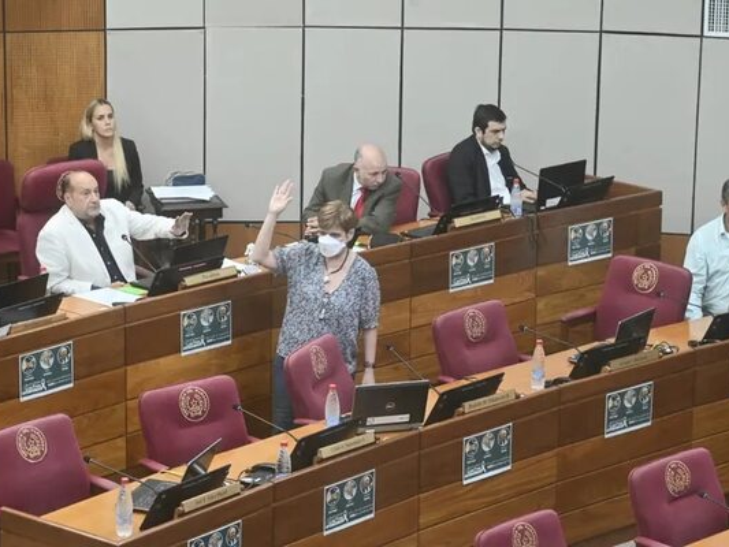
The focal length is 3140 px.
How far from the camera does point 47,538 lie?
10.9m

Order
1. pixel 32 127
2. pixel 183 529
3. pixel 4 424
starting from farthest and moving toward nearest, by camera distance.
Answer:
pixel 32 127 → pixel 4 424 → pixel 183 529

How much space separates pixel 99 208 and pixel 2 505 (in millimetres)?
3635

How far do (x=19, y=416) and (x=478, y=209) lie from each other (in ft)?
12.7

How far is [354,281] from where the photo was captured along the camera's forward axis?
568 inches

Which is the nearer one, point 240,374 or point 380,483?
point 380,483

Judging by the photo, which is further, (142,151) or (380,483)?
(142,151)

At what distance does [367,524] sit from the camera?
12343mm

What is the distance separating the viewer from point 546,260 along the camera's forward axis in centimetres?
1743

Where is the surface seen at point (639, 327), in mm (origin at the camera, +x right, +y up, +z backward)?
(1269, -249, -14521)

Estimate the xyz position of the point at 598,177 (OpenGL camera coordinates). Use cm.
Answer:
(148, 61, -1991)

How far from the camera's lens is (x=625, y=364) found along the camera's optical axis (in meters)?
14.2

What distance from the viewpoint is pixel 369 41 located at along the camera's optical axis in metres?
20.0

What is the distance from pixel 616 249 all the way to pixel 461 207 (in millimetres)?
1746

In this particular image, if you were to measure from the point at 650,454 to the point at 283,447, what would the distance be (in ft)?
9.90

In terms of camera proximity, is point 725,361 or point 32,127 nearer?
point 725,361

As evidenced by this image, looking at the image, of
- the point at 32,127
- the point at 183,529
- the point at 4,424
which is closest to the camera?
the point at 183,529

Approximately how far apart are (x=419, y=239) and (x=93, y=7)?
4042 mm

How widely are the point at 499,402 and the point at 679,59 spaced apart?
6925 millimetres

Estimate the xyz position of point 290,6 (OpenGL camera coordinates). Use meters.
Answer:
(-0.47, 1.69, -19.86)

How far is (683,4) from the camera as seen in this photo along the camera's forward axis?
1961 centimetres

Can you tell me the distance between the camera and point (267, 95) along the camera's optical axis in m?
20.0

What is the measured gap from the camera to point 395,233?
17.0m
